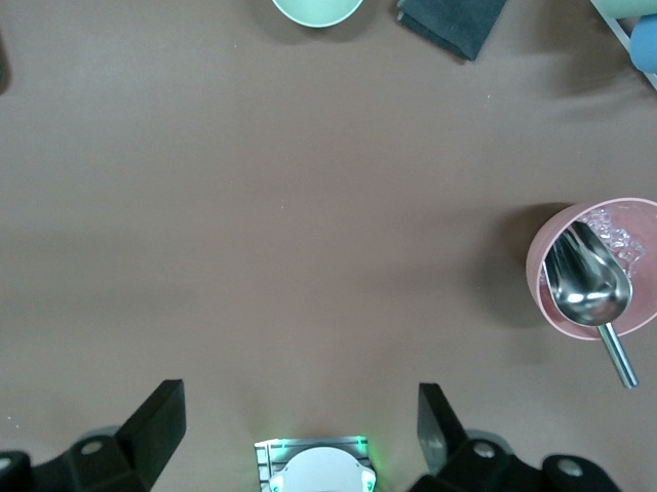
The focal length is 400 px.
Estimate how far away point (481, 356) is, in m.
0.64
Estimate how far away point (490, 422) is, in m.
0.68
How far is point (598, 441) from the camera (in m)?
0.70
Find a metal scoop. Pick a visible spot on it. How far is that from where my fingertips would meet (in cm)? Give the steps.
Where the fingertips would meet: at (305, 392), depth: about 16.4 cm
Metal scoop: at (591, 273), depth: about 54.0 cm
Ahead = object depth - fingertip depth = 54.0 - 16.4 = 37.6 cm
Right of the fingertips: about 36.8 cm
Down from the fingertips: about -2.5 cm
Distance = sqrt(ahead^2 + right^2 + down^2) = sqrt(37.6^2 + 36.8^2 + (-2.5)^2) = 52.7 cm
